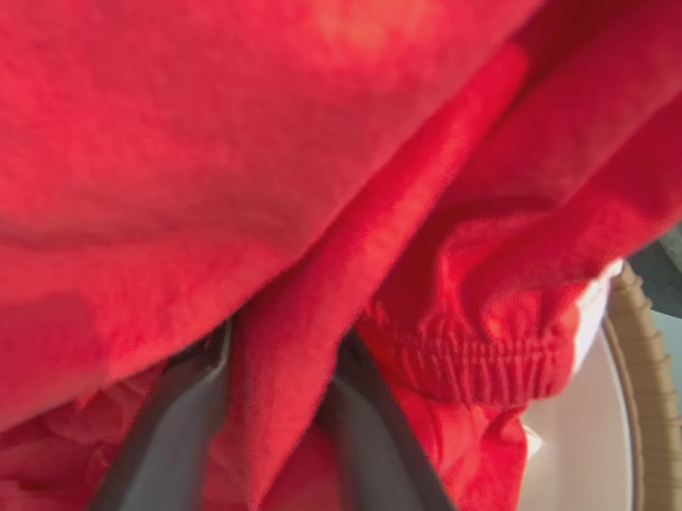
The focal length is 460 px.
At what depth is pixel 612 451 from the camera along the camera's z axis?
0.136 meters

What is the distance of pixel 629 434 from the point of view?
13.4cm

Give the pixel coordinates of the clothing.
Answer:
(107, 134)

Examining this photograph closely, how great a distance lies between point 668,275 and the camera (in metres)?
0.259

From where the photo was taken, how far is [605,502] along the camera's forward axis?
0.434ft

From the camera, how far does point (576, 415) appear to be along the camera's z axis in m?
0.142

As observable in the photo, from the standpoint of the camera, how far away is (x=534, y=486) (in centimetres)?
14.2

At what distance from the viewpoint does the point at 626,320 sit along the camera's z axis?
0.432 feet
